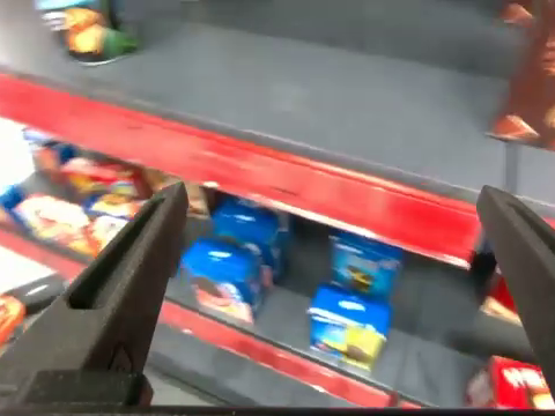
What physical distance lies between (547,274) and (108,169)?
794 millimetres

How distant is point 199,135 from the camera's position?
0.286 meters

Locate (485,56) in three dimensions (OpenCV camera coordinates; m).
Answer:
(0.186, -0.137, 0.324)

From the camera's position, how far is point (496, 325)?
57.8 centimetres

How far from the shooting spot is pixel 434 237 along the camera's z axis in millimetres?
238

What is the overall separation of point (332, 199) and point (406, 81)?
13.0 cm

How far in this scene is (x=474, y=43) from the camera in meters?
0.341

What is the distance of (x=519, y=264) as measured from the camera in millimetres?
96

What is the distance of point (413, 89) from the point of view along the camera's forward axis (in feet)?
0.980

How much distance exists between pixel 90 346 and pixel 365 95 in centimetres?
27.5

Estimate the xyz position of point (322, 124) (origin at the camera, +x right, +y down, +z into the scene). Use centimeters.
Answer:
(3.3, -6.2, 27.7)

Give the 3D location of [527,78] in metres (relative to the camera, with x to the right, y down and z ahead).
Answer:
(0.151, -0.079, 0.215)

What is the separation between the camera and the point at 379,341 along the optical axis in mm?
477

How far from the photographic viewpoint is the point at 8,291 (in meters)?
1.225

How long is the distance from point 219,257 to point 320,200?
31.3 centimetres

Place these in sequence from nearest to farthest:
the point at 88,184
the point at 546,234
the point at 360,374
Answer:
the point at 546,234 → the point at 360,374 → the point at 88,184

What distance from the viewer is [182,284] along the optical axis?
2.170 feet

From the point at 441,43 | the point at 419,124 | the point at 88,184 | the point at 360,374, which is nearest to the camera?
the point at 419,124

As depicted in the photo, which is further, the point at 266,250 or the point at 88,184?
the point at 88,184

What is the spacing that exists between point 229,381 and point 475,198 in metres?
0.692

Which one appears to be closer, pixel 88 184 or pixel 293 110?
pixel 293 110

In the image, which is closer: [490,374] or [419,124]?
[419,124]

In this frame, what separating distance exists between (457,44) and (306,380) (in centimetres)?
52.4
